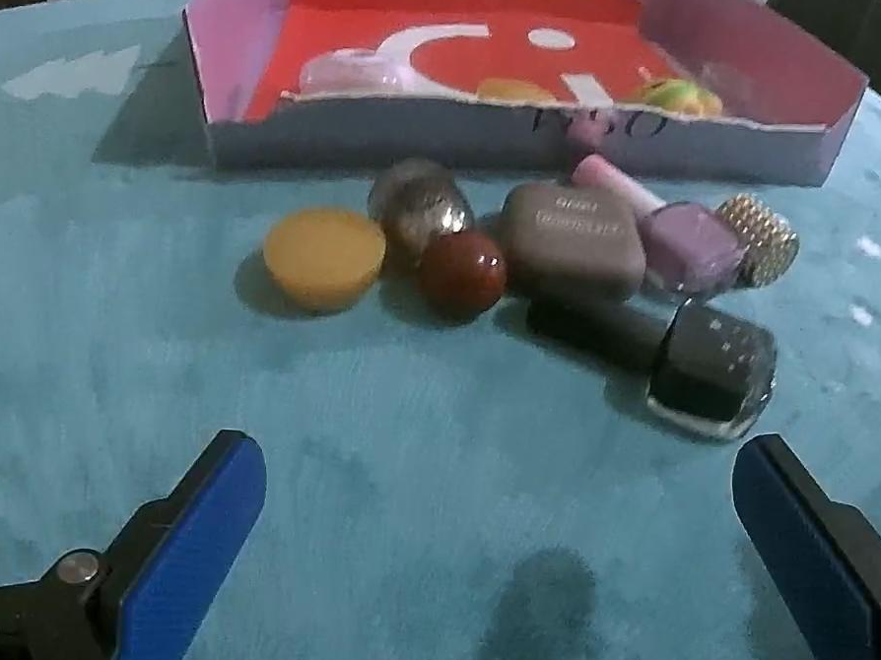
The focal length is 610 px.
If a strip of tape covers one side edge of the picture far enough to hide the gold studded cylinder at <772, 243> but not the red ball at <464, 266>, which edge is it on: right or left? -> right
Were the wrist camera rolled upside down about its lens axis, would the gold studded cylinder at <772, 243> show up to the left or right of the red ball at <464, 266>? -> left
